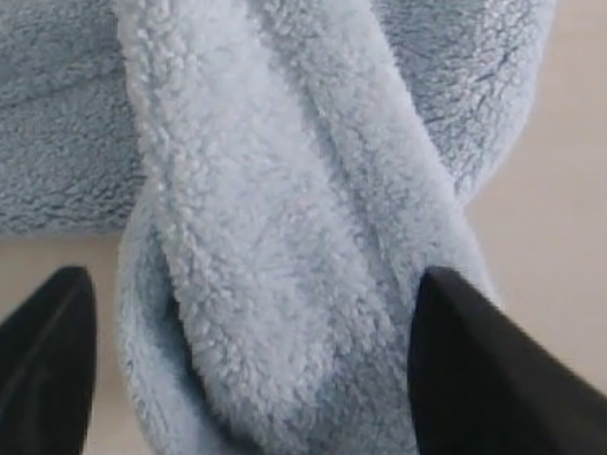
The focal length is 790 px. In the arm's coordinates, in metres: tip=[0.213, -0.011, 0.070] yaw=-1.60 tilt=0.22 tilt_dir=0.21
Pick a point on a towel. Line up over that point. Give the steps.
Towel: pixel (218, 5)
Going straight down, the gripper lands at: (261, 286)
Error right in the image ~ -0.008 m
Error up in the image ~ 0.048 m
Image right, in the arm's axes = (cos(yaw), sin(yaw)) = (cos(-1.60), sin(-1.60)) = (-0.029, -1.000)
Image up, in the arm's axes = (-sin(yaw), cos(yaw)) = (1.000, -0.029)
Move = error right * image right + error up * image up = -0.008 * (-0.029, -1.000) + 0.048 * (1.000, -0.029) = (0.048, 0.007) m
Goal = tip + move = (0.213, -0.011) + (0.048, 0.007) = (0.261, -0.004) m
Distance to move = sqrt(0.048**2 + 0.007**2) = 0.049 m
Lined up already (within 0.02 m)? 0.049 >= 0.02, so no
